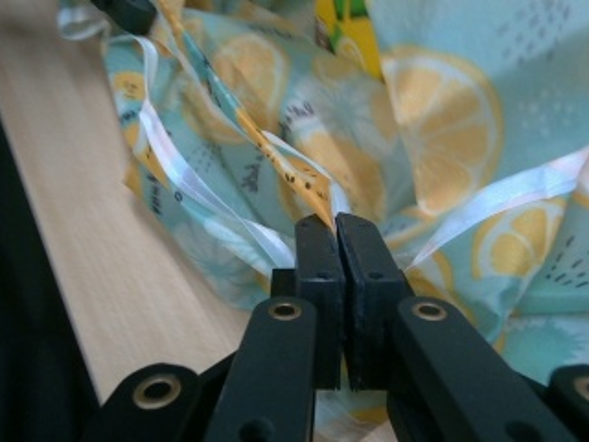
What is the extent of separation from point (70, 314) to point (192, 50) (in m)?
0.118

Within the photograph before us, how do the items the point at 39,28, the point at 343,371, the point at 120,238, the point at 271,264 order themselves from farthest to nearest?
the point at 39,28 > the point at 120,238 > the point at 271,264 > the point at 343,371

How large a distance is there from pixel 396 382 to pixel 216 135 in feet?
0.365

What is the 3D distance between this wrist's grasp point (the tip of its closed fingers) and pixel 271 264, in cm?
1.7

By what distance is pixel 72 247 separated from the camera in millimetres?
167

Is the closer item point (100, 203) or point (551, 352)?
point (551, 352)

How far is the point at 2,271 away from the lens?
24.0 cm

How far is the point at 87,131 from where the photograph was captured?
0.664 ft

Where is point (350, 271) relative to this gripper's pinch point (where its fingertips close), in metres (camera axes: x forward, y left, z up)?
(-0.028, -0.002, -0.004)

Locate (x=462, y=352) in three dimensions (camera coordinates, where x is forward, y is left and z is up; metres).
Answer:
(0.059, -0.025, -0.020)

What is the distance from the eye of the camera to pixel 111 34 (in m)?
0.193

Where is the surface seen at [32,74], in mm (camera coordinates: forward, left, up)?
(230, 151, 84)

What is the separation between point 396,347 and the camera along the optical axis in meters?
0.069

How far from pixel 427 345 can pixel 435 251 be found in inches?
1.71

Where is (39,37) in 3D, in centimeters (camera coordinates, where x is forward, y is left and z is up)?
(24.8, 15.9, 11.4)

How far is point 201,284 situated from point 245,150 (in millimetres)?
55

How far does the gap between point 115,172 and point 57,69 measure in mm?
94

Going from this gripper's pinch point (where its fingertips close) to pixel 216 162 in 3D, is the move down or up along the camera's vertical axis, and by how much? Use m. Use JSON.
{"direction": "up", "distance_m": 0.027}

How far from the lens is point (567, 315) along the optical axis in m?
0.105

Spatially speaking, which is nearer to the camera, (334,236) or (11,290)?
(334,236)

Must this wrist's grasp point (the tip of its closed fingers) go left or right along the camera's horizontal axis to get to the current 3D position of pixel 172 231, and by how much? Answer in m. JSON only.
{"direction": "left", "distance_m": 0.052}

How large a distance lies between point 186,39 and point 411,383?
16.6 cm

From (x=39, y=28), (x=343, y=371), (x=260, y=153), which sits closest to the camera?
(x=343, y=371)

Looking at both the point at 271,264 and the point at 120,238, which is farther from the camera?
the point at 120,238

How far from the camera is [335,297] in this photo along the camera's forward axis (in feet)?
0.261

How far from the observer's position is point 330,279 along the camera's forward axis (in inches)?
3.15

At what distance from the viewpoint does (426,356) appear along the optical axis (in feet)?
0.191
